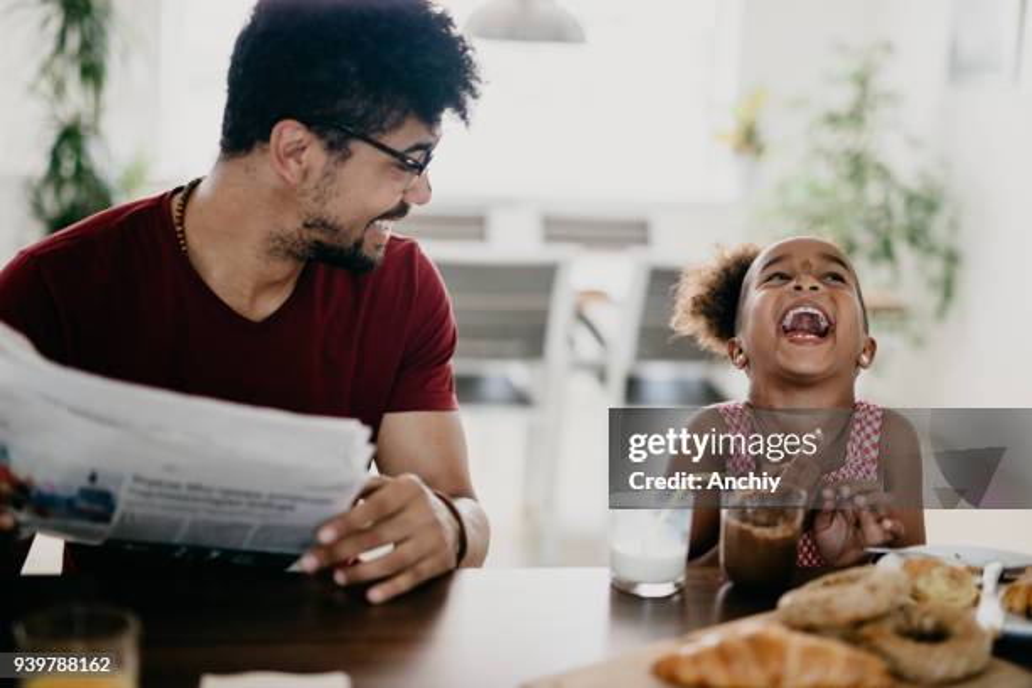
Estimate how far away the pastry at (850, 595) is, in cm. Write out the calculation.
Edges: (776, 618), (906, 575)
Physical size ~ 11.5 cm
Size in the image = sqrt((906 - 776)**2 + (618 - 575)**2) = 137 px
Focal length ~ 1320 px
Distance from the camera = focal length * physical size / size in the image = 1320 * 11.5 / 137 = 110.8 cm
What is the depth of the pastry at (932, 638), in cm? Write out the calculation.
Edges: (856, 643), (993, 643)
Physical size ~ 11.2 cm
Size in the image = 993 - 856 = 137 px
Distance from the camera = focal length * physical size / size in the image = 1320 * 11.2 / 137 = 107.9 cm
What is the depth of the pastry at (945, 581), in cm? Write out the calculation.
Edges: (904, 573), (978, 584)
Physical size ~ 6.8 cm
Size in the image = sqrt((978 - 904)**2 + (584 - 573)**2) = 75 px
Distance from the camera = focal length * physical size / size in the image = 1320 * 6.8 / 75 = 119.7 cm
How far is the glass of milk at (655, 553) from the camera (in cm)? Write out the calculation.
Edges: (650, 509), (650, 598)
Physical size ~ 8.9 cm
Size in the image = 598 - 509 = 89 px
Distance from the camera = focal length * physical size / size in the image = 1320 * 8.9 / 89 = 132.0 cm
